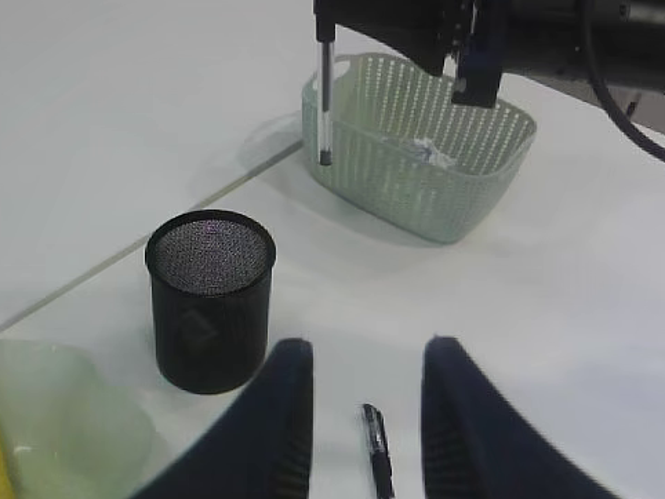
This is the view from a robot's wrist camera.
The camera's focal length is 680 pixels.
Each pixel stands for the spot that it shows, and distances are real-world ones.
the spot at pixel (657, 381)–the spot at pixel (482, 290) distance ... 0.155 m
estimated depth of the spot at pixel (662, 232) ... 0.693 m
camera distance difference the spot at pixel (392, 281) vs the spot at pixel (644, 19) ... 0.280 m
the spot at pixel (657, 381) z distance from camera ... 0.548 m
depth reading for the spot at pixel (39, 280) ... 0.550 m
sensor-to-spot at pixel (249, 423) distance ... 0.090 m
distance camera to the spot at pixel (482, 290) ... 0.599 m
